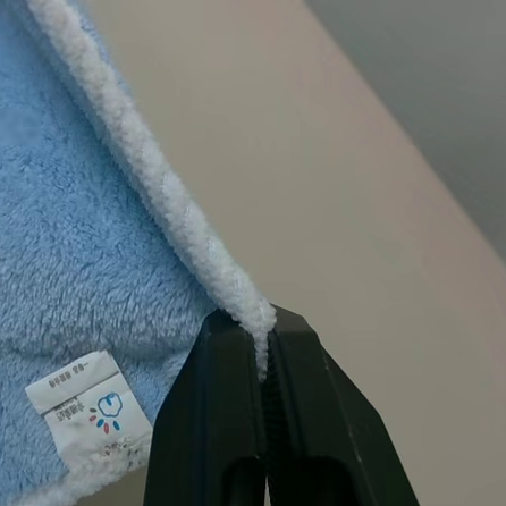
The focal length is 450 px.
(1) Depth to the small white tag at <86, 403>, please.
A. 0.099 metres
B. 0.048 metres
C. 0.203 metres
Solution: A
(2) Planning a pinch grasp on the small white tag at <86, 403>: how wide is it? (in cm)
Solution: 1.9 centimetres
